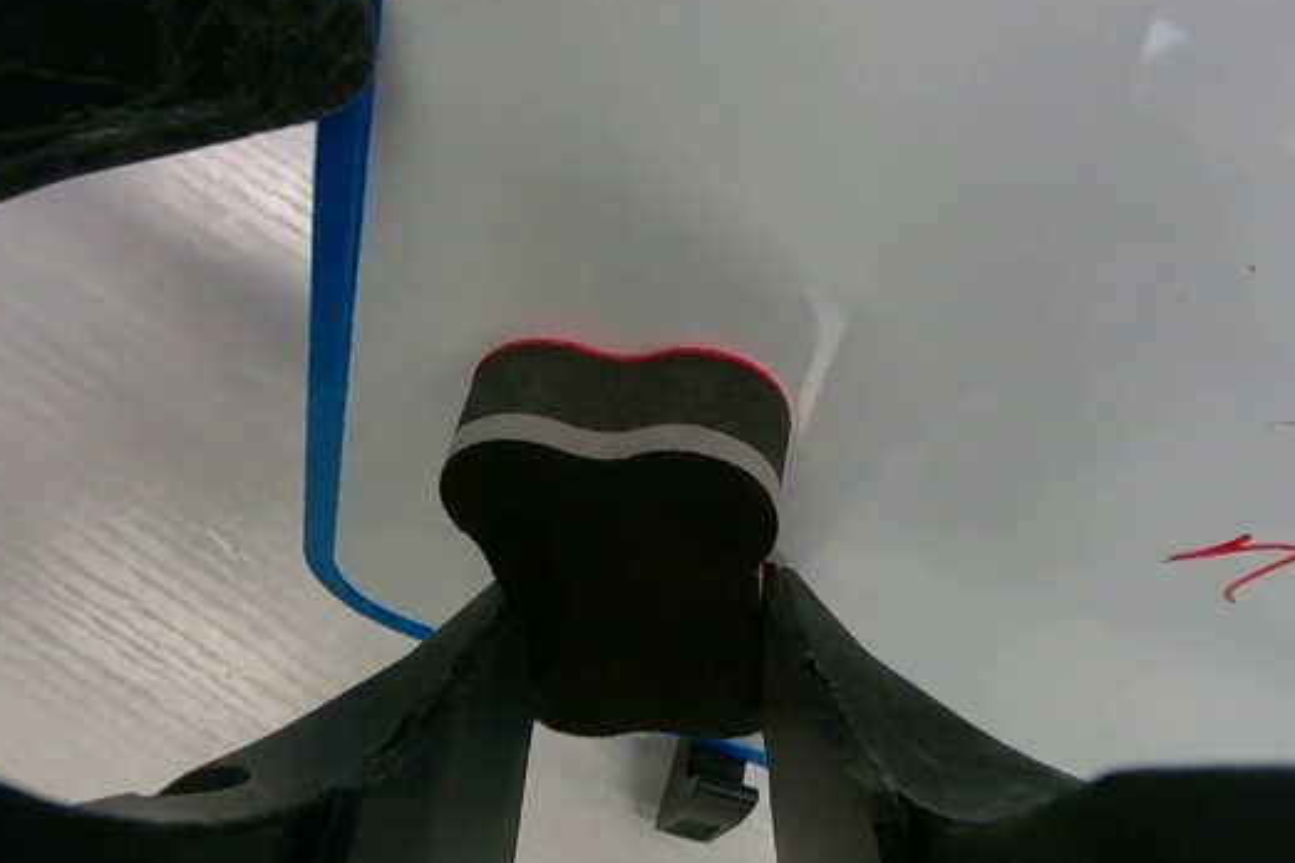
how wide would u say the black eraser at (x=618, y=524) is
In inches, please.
Approx. 1.6 in

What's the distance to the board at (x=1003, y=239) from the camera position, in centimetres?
Approx. 10.4 cm

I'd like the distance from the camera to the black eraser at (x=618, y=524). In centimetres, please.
Approx. 12.1 cm

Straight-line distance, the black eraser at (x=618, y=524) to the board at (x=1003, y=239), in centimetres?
Approx. 5.5 cm

